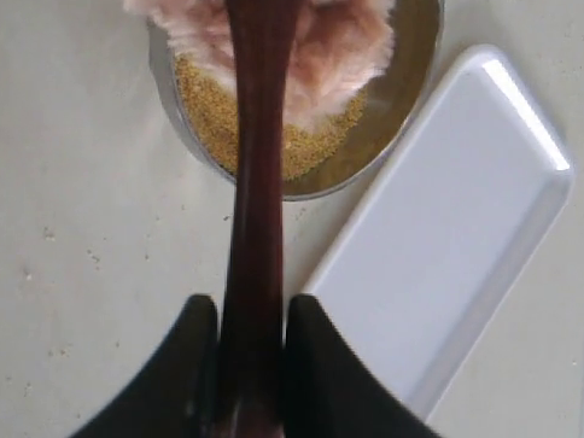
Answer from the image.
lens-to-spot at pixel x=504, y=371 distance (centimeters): 55
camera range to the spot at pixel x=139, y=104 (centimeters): 27
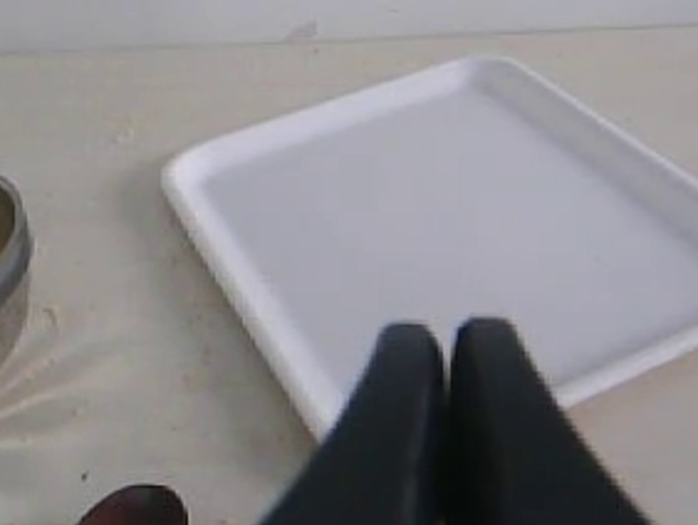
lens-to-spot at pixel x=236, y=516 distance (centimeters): 41
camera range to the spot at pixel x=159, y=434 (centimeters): 45
